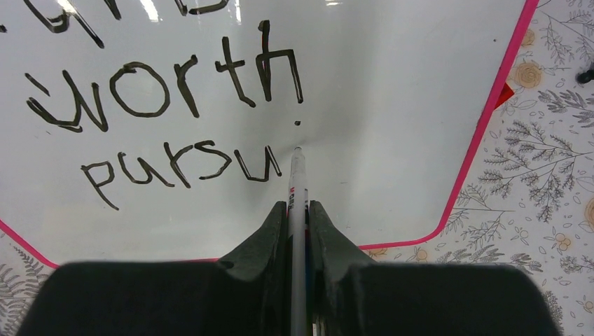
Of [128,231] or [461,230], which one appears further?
[461,230]

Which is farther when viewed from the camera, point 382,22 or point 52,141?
point 52,141

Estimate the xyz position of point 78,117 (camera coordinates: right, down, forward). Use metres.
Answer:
(-0.125, -0.031, 0.170)

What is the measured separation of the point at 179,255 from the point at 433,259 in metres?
0.241

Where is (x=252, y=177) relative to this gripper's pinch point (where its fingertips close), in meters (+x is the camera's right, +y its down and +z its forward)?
(-0.032, -0.014, 0.061)

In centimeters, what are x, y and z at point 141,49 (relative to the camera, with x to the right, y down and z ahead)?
(-7.8, -6.0, 14.8)

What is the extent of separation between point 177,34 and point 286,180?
11.2 cm

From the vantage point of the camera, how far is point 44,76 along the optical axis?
15.2 cm

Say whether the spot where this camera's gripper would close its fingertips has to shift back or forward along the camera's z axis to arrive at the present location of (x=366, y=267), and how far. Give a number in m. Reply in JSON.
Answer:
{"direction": "back", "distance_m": 0.113}

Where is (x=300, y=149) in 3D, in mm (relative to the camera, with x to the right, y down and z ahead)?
(0, -14, 194)

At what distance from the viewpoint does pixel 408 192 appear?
0.758ft

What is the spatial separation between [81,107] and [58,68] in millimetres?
23

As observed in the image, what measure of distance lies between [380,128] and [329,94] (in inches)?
1.63

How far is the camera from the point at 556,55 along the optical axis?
12.18 inches

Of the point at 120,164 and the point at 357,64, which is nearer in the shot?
the point at 357,64

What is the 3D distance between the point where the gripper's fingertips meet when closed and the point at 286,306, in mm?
65

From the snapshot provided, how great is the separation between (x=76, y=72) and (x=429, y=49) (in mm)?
183

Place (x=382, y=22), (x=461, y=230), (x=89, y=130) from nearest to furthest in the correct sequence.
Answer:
(x=382, y=22) < (x=89, y=130) < (x=461, y=230)

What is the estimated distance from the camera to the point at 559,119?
307 millimetres

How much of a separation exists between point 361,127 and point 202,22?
105 mm

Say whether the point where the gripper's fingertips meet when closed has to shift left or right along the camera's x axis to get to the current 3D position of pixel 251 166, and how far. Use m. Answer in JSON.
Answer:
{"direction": "left", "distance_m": 0.032}

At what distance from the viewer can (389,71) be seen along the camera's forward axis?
0.542 feet

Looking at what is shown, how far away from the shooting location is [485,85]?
173 mm

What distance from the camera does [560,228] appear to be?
302 millimetres

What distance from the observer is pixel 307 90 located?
17.0 cm

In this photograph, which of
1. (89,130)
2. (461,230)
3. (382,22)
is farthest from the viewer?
(461,230)

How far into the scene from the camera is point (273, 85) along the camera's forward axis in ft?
0.546
